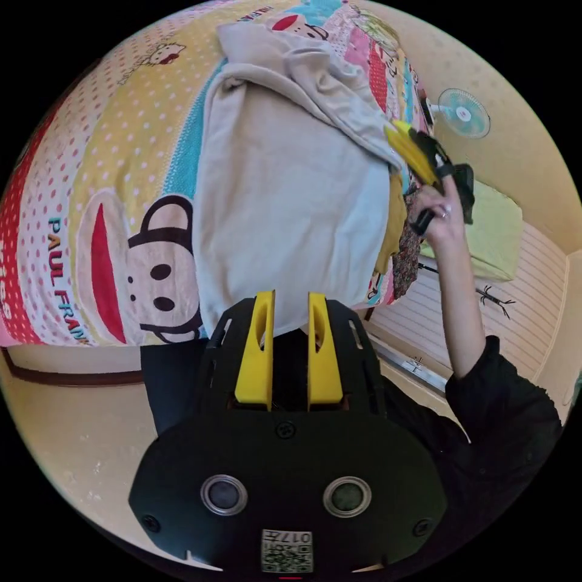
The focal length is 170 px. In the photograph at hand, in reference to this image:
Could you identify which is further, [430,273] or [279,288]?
[430,273]

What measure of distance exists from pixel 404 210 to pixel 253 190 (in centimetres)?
57.6

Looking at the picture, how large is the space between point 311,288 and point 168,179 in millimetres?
319

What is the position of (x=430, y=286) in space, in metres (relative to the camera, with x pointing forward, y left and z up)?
(1.835, -1.821, 0.151)

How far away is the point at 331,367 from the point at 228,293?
0.687ft

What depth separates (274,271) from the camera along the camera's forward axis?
0.964ft

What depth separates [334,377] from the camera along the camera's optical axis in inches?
2.73

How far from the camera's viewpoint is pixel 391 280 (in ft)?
2.663

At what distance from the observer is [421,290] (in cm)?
195.4

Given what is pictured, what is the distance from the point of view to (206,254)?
0.669 ft

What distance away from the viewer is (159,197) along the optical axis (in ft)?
0.460

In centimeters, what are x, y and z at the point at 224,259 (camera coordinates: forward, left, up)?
(22.5, 9.8, 5.4)

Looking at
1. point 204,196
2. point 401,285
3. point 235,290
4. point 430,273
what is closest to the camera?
point 204,196

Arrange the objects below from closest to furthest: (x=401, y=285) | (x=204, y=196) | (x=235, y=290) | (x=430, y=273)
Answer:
(x=204, y=196), (x=235, y=290), (x=401, y=285), (x=430, y=273)

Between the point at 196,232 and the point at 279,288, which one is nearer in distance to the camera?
the point at 196,232

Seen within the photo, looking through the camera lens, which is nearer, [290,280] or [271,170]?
[271,170]

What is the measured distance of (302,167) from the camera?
25.5cm

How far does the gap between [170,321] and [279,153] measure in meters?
0.309

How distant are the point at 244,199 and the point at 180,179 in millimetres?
94

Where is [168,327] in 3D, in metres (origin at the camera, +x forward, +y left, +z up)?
(0.202, 0.179, -0.042)

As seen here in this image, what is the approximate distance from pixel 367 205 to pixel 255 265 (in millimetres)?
325

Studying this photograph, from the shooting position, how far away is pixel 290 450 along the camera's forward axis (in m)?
0.041

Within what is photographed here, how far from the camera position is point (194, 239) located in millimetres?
188
